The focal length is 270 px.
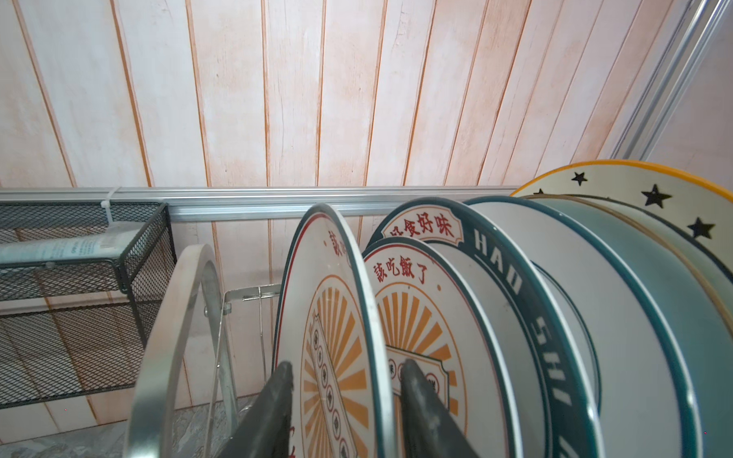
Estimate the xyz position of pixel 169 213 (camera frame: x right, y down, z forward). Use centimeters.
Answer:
(-22.9, -1.7, 30.2)

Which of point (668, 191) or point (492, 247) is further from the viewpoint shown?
point (668, 191)

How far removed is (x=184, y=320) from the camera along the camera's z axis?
118mm

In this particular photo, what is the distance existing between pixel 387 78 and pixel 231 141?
0.712ft

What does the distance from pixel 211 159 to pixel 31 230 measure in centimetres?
18.7

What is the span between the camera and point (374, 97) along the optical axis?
36.7cm

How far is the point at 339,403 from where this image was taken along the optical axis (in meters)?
0.131

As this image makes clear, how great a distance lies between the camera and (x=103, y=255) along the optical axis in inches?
8.11

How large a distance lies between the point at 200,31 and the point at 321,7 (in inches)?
5.27

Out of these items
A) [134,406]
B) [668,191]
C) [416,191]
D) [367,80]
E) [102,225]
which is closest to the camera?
[134,406]

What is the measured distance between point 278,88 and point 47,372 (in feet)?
1.733

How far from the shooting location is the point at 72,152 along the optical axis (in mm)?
278

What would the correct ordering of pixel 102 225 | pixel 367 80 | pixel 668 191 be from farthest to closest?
1. pixel 367 80
2. pixel 102 225
3. pixel 668 191

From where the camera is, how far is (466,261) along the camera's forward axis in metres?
0.145

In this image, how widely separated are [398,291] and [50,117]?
15.28 inches

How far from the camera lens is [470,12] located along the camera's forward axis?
1.176 feet

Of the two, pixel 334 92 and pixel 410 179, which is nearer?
pixel 334 92

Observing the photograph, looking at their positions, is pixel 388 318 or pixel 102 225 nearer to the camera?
pixel 388 318

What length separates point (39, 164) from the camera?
0.890 ft

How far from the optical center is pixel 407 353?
0.179 metres

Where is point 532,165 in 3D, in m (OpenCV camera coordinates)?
(0.297, -0.107, 0.511)

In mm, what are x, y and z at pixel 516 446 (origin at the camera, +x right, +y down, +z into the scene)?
(56, 76, 109)

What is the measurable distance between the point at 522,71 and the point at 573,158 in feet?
0.702
